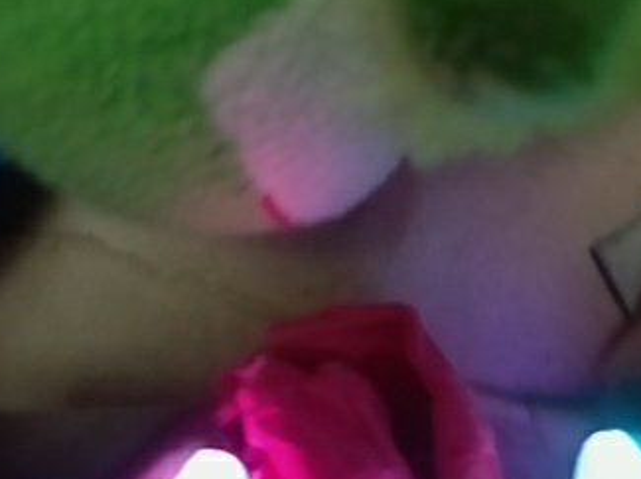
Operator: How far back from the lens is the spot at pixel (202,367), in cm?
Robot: 7.6
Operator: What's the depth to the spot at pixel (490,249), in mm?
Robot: 71
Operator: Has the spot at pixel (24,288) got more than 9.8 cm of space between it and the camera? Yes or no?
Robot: No
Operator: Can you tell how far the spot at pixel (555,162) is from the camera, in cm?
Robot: 6.9
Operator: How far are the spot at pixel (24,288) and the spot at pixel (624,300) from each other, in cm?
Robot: 6.8
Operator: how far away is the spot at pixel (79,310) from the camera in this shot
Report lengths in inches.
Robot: 3.0
